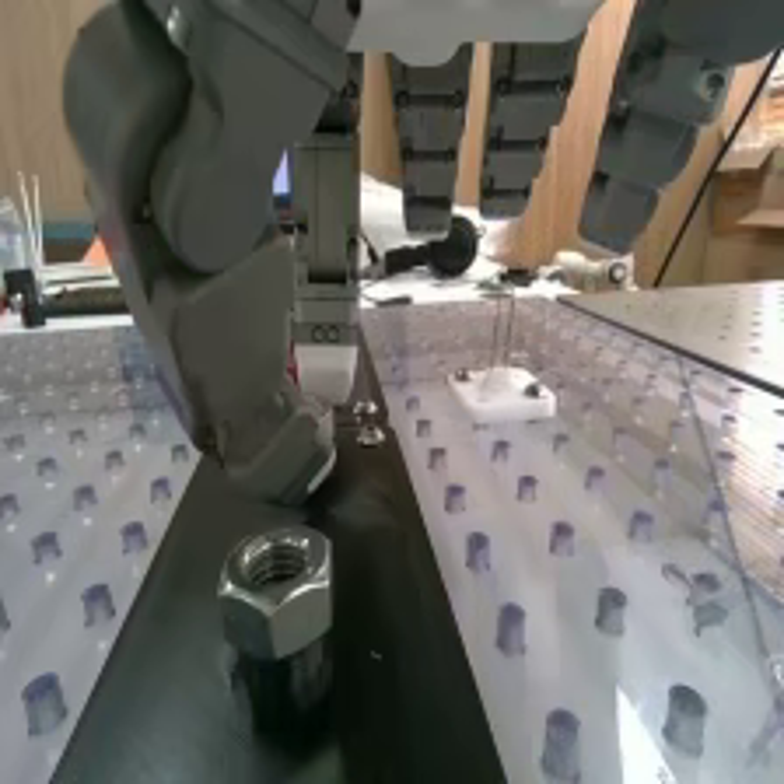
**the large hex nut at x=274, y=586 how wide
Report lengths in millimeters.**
About 18 mm across.

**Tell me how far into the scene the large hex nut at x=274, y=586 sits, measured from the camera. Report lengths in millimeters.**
Depth: 77 mm.

